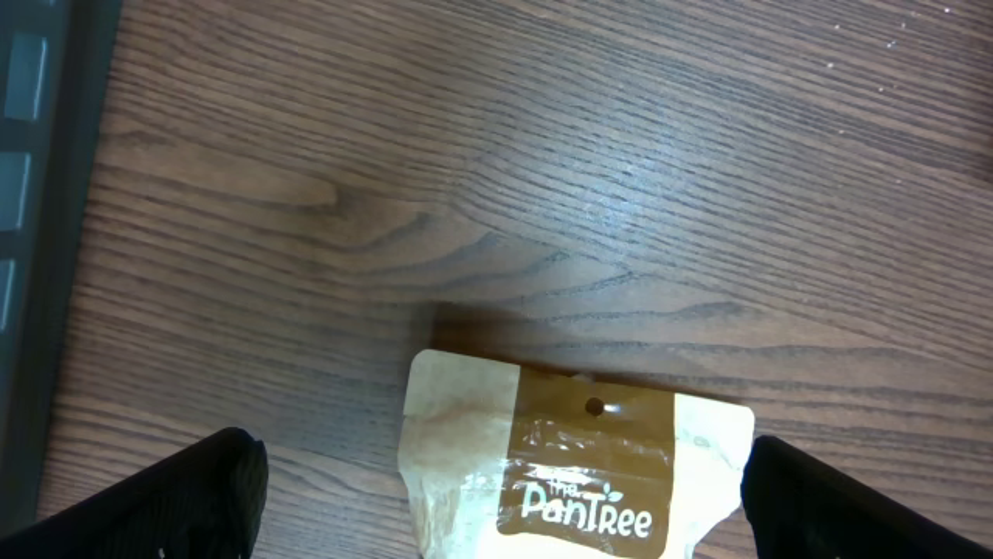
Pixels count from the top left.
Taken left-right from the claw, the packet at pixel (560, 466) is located 2.5 centimeters right.
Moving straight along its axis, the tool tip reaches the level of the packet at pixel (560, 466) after 7.3 centimeters.
